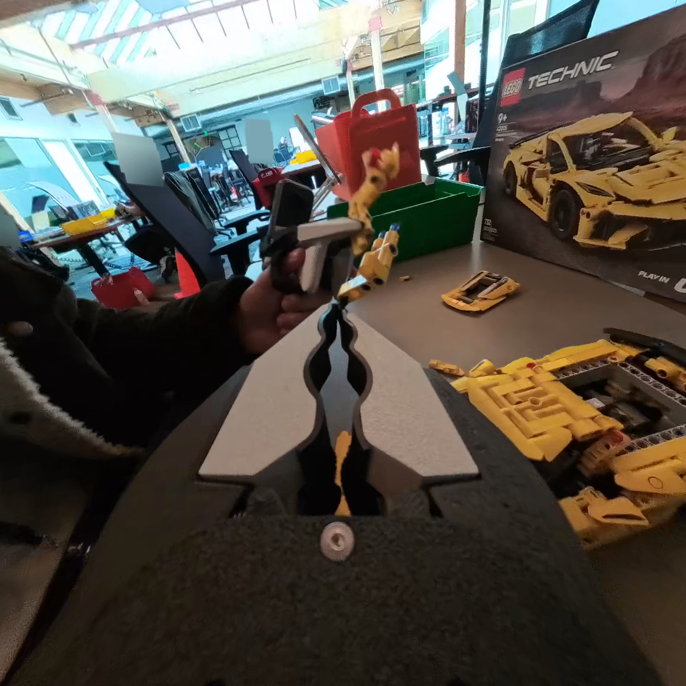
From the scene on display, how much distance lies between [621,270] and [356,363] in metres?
0.453

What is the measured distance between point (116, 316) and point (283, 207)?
271mm

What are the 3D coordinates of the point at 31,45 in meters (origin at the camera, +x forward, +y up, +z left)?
(4.128, 4.261, 4.466)

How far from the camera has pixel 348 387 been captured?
0.333 metres

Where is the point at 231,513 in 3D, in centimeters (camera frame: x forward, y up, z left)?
(5.8, -3.4, 2.2)

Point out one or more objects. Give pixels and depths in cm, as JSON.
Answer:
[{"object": "yellow studded-brick assembly", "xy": [371, 267], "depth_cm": 13.5}]

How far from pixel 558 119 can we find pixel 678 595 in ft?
1.657

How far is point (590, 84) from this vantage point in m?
0.345

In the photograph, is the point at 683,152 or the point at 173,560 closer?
the point at 173,560

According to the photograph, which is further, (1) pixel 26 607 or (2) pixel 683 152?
(2) pixel 683 152

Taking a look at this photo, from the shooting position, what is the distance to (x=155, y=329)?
1.175 ft

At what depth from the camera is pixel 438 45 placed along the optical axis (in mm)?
4913

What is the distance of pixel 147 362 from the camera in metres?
0.360

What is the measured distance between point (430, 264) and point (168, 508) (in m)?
0.566

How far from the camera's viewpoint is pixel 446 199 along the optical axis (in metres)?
0.532

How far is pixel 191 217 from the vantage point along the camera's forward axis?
51.51 inches

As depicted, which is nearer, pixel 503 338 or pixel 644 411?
pixel 644 411

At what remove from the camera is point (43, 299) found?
0.292m
